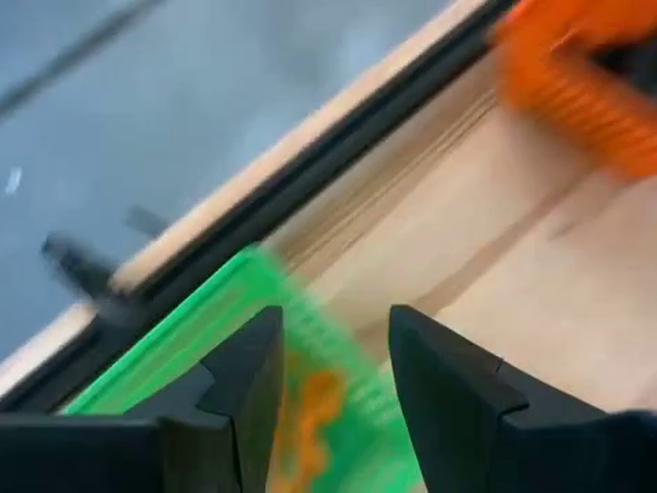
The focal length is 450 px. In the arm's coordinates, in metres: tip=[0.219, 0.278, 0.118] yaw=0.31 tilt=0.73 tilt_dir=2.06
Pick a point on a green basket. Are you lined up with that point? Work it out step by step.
Green basket: pixel (372, 463)
Where the gripper would land, going straight down: (358, 364)
Gap right in the picture ≈ 0.003 m
Gap up in the picture ≈ -0.041 m
Picture right, in the arm's axes = (cos(yaw), sin(yaw)) = (cos(0.31), sin(0.31)) = (0.952, 0.305)
Picture up, in the arm's axes = (-sin(yaw), cos(yaw)) = (-0.305, 0.952)
Move = gap right × picture right + gap up × picture up = 0.003 × (0.952, 0.305) + (-0.041) × (-0.305, 0.952) = (0.015, -0.038) m
Goal = tip + move = (0.219, 0.278) + (0.015, -0.038) = (0.234, 0.240) m
Distance to move = √(0.015² + (-0.038)²) = 0.041 m
Lined up (within 0.02 m)? 0.041 ≥ 0.02, so no
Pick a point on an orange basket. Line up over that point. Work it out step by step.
Orange basket: pixel (552, 32)
Where the gripper would land, going straight down: (358, 364)
Gap right in the picture ≈ 0.109 m
Gap up in the picture ≈ 0.166 m
Picture right, in the arm's axes = (cos(yaw), sin(yaw)) = (cos(0.31), sin(0.31)) = (0.952, 0.305)
Picture up, in the arm's axes = (-sin(yaw), cos(yaw)) = (-0.305, 0.952)
Move = gap right × picture right + gap up × picture up = 0.109 × (0.952, 0.305) + 0.166 × (-0.305, 0.952) = (0.053, 0.191) m
Goal = tip + move = (0.219, 0.278) + (0.053, 0.191) = (0.272, 0.469) m
Distance to move = √(0.053² + 0.191²) = 0.198 m
Lined up to begin with (within 0.02 m)? 0.198 ≥ 0.02, so no
